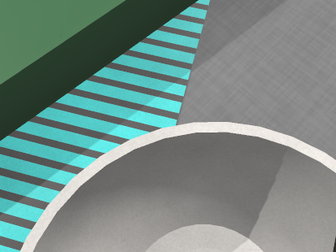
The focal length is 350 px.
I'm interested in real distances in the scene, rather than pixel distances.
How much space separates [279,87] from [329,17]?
44 mm

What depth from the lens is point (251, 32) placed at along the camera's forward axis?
158 millimetres

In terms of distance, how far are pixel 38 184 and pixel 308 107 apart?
113 mm

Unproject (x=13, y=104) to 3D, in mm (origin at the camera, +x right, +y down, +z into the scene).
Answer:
(-57, -8, 128)

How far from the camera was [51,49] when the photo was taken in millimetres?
120

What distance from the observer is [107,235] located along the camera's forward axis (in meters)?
0.110

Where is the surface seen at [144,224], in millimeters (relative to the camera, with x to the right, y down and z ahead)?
(-8, 34, 118)

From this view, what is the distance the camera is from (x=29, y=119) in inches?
5.62

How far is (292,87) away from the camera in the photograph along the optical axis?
0.148 metres

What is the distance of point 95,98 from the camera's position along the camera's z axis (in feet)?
0.479

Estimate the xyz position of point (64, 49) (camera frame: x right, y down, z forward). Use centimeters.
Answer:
(-3.7, -2.7, 12.5)

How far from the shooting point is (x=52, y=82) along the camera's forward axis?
0.134m

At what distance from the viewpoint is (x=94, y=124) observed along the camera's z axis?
0.142 m

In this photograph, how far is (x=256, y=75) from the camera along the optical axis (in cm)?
15.0
